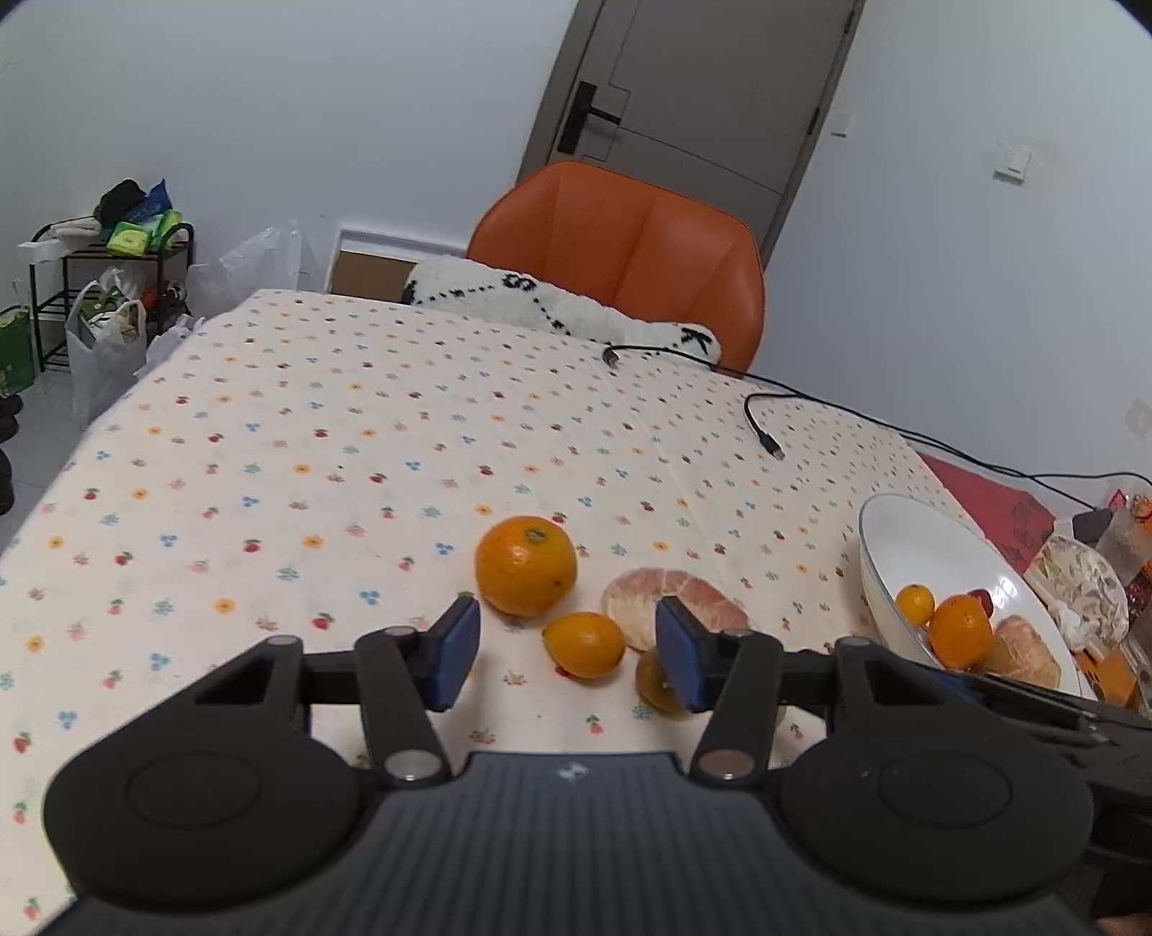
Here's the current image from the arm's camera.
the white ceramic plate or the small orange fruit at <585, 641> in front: The small orange fruit
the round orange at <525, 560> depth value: 18.8 centimetres
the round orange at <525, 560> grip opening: 3.8 centimetres
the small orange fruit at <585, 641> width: 2.7 centimetres
